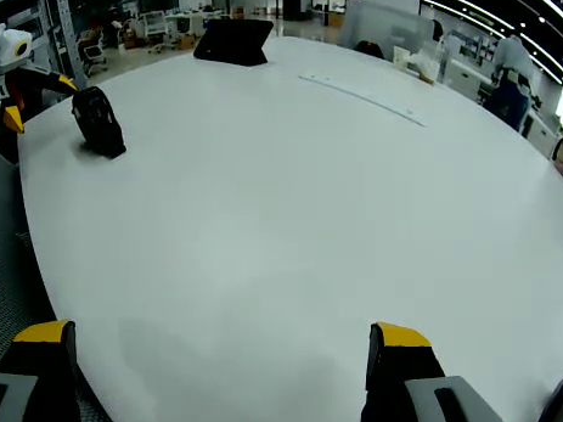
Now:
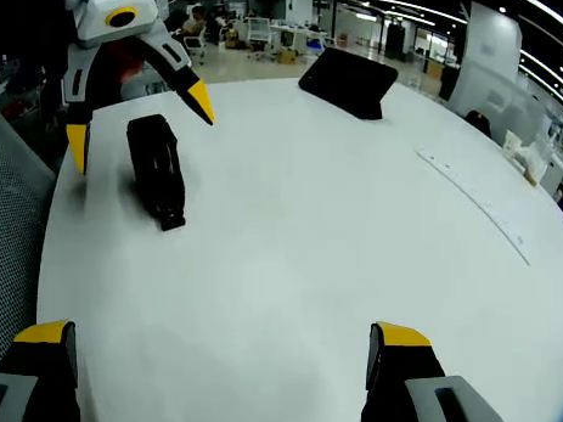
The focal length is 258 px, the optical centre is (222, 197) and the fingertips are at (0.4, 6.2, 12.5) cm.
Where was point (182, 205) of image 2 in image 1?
[122, 139]
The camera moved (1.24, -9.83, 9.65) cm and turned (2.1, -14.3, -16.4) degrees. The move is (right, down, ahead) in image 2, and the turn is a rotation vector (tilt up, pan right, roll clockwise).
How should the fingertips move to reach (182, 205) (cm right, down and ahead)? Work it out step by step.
In image 1: (122, 139)
Lens distortion: too large to triangulate
Estimated depth ≈ 25.2 cm
Right of the camera = (x - centre x) · depth / focal length = (182 - 222) · 25.2 / 258 = -3.9 cm
Down from the camera = (y - centre y) · depth / focal length = (205 - 197) · 25.2 / 258 = 0.8 cm
Offset = (right, down, depth) - fingertips = (-3.9, 0.8, 25.2) - (0.4, 6.2, 12.5) = (-4.3, -5.4, 12.7) cm
Between the fingers? no
